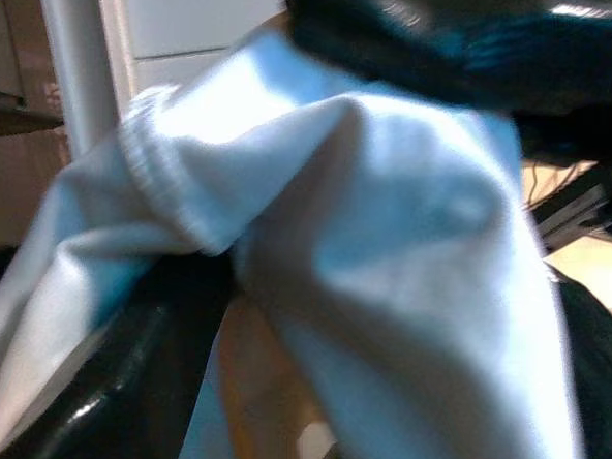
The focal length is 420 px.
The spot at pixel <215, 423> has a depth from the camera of 0.091 m.
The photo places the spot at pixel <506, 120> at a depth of 0.071 m.
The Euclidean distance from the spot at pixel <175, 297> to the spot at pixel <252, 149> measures 0.028 m.
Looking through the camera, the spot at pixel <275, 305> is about 0.076 m away.
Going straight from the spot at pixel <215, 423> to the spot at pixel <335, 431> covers 0.038 m.
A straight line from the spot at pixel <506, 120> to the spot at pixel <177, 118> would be 0.054 m long.
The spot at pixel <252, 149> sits 0.061 m from the camera.
